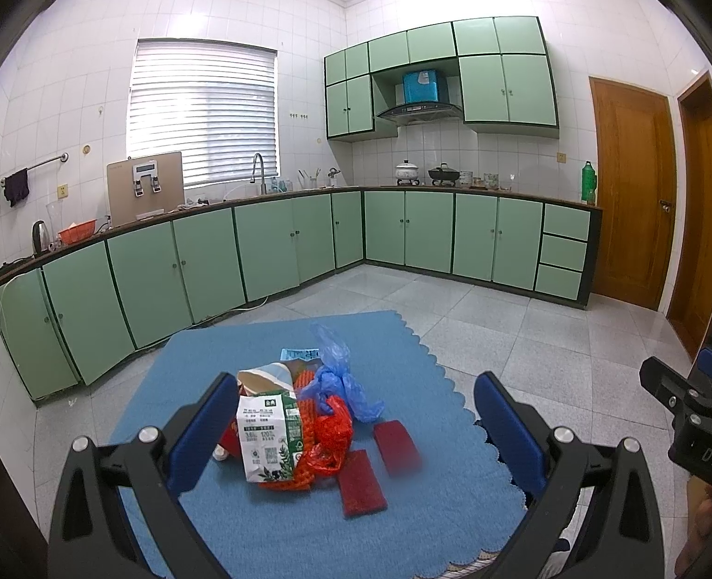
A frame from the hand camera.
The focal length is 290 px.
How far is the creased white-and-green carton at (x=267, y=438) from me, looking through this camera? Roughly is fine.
0.3 m.
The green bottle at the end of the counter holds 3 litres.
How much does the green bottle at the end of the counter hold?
The green bottle holds 3 litres.
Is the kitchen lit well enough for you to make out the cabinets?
Yes, the kitchen is brightly lit and the cabinets are easy to make out.
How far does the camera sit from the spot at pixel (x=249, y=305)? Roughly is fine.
2.0 m.
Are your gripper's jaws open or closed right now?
They are open
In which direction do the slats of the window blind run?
Horizontally
